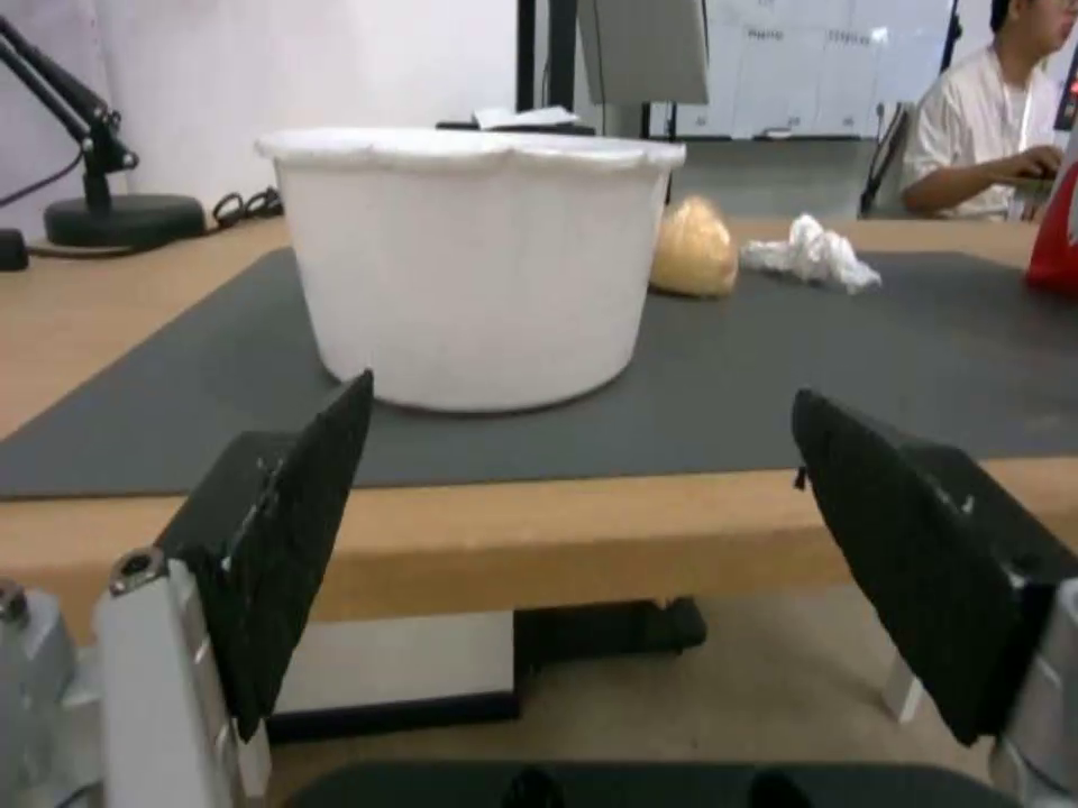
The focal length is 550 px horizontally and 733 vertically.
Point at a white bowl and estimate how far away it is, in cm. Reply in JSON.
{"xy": [477, 262], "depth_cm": 23.4}
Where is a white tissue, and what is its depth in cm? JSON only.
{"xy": [818, 256], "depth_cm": 48.0}
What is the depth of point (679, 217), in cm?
44.4
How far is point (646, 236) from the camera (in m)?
0.276
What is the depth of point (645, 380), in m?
0.306
